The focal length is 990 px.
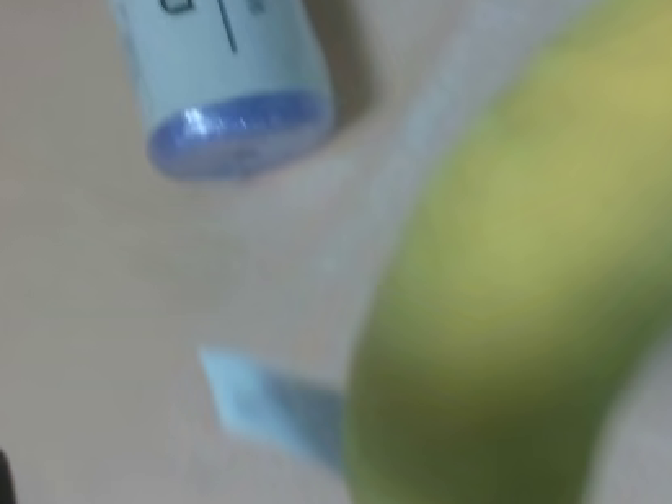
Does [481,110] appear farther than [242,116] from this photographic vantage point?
Yes

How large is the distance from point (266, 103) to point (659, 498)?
18.0cm

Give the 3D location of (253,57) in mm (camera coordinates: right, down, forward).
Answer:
(-24, -58, 297)

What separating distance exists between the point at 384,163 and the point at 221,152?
0.066 meters

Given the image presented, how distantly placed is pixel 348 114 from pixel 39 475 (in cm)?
16.5

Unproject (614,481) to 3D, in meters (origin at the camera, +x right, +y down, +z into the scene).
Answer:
(0.092, 0.076, 0.326)

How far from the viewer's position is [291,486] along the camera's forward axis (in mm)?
340

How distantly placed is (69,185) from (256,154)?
82 millimetres

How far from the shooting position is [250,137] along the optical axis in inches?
11.85

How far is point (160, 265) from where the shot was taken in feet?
1.164

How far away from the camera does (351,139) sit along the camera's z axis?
35.1cm

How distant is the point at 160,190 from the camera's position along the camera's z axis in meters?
0.358

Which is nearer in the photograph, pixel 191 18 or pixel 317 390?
pixel 191 18

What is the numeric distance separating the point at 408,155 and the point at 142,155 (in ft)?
0.315

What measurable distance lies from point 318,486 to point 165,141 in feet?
0.420

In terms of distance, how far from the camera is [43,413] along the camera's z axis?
0.353 m

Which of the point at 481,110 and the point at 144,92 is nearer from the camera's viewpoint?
the point at 144,92

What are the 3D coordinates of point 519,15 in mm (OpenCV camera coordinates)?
(65, -83, 348)

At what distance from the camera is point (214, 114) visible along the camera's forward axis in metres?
0.293

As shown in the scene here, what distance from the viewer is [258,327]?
1.140 ft

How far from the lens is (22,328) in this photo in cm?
35.8
